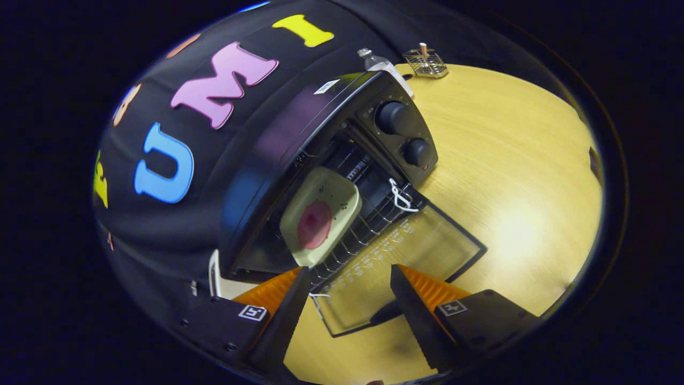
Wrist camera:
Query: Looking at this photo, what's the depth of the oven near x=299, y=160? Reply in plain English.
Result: About 13.3 cm.
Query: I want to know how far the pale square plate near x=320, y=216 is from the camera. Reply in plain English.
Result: Around 24.2 cm.
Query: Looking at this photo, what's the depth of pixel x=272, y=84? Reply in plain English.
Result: 45.5 cm, roughly.
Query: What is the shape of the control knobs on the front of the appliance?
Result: Round
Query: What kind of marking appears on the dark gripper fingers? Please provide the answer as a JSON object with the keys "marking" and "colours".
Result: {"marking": "square printed marker", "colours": ["black", "white"]}
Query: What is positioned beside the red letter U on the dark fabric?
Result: The letter U is blue, not red; a pink letter M is beside it.
